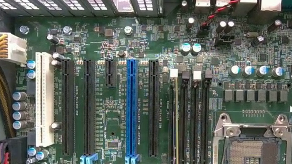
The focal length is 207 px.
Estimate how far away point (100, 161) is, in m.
0.20
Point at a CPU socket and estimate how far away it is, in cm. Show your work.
Location: (252, 162)
Edge pixels: (213, 158), (291, 160)
Size in pixels = √((291 - 213)² + (160 - 158)²) = 78 px
Actual size ≈ 7.6 cm
Depth = focal length · actual size / size in pixels = 207 · 7.6 / 78 = 20.2 cm
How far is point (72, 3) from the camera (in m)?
0.17
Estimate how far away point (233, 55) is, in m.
0.20
